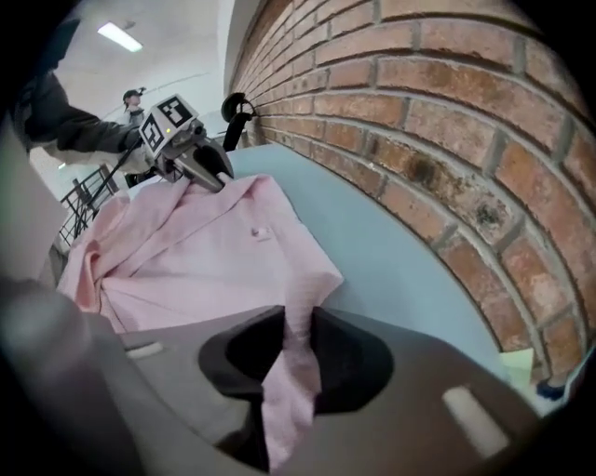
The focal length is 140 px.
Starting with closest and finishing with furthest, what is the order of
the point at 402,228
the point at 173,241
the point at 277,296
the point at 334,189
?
the point at 277,296
the point at 173,241
the point at 402,228
the point at 334,189

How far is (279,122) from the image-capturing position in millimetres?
462

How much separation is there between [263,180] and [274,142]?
20.03 inches

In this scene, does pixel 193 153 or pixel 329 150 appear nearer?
pixel 193 153

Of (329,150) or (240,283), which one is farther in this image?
(329,150)

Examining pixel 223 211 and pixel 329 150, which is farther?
pixel 329 150

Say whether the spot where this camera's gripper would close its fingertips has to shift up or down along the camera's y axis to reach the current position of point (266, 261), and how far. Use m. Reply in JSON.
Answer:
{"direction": "up", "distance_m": 0.028}

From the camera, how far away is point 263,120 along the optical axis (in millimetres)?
632

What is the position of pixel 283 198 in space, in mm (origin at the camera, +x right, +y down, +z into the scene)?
(-24, -62, 212)

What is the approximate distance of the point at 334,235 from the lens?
17.6 centimetres

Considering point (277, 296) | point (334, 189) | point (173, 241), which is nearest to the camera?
point (277, 296)

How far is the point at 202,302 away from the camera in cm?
11.1

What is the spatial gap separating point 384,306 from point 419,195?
0.152m

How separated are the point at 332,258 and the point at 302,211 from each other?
0.092 m

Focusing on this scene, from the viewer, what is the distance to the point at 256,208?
0.206m

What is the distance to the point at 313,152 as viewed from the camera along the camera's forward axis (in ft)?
1.133

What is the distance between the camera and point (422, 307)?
0.356 feet

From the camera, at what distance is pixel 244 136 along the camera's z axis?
4.071ft

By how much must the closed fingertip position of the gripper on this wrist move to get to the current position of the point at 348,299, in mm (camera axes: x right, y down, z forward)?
(53, 4, 14)

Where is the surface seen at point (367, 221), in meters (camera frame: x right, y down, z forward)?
(0.101, -0.024, 0.195)

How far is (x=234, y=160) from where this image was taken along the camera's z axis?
401 mm

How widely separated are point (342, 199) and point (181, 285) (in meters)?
0.259

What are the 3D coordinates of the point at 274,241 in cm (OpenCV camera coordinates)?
(-2.9, 0.4, 16.3)

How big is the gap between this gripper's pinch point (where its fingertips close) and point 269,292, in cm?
2.7

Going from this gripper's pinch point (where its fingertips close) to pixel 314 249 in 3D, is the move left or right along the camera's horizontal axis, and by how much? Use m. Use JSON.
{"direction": "right", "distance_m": 0.023}

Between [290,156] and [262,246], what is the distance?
35.6 cm

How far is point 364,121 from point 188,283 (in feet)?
1.098
